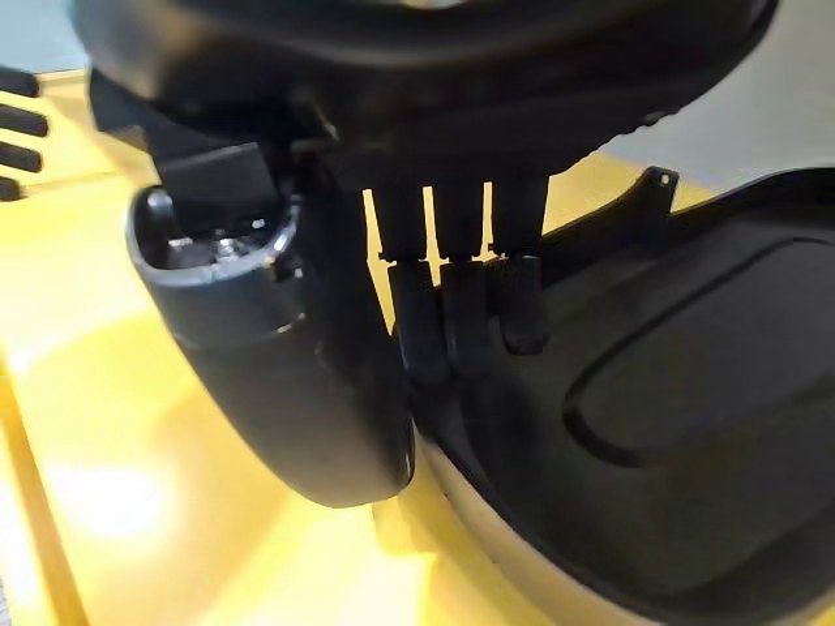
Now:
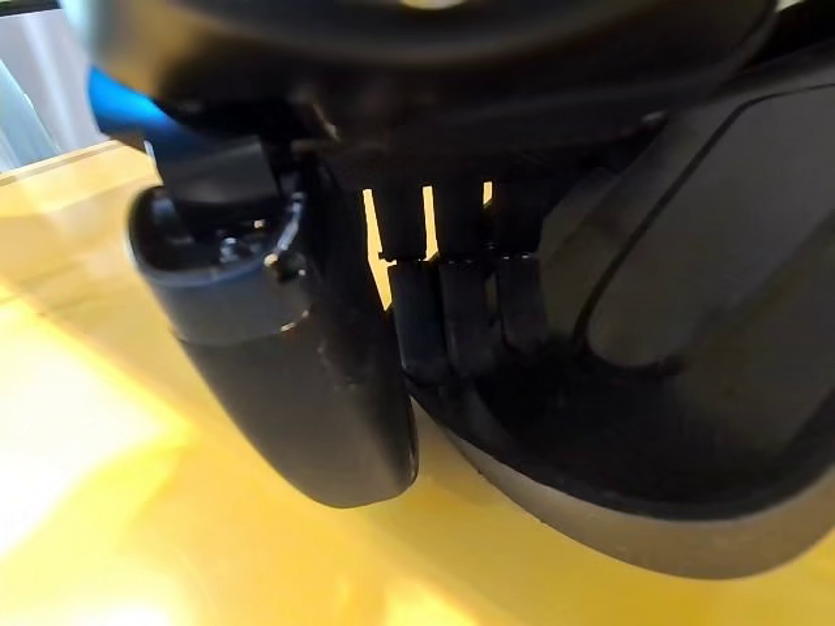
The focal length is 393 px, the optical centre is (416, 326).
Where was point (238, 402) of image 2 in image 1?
on the gripper
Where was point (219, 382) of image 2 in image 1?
on the gripper
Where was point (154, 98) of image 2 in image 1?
on the gripper
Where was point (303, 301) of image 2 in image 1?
on the gripper
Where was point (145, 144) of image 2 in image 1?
on the gripper
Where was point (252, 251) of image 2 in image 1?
on the gripper
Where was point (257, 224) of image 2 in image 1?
on the gripper
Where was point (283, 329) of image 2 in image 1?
on the gripper
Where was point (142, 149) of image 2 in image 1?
on the gripper
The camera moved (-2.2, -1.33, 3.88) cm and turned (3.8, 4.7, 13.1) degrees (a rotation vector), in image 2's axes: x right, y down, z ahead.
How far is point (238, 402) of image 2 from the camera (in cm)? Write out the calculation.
In image 1: it moves with the camera, so can't triangulate
Depth ~ 6.7 cm
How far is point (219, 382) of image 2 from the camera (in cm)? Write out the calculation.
In image 1: it moves with the camera, so can't triangulate
Depth ~ 6.4 cm
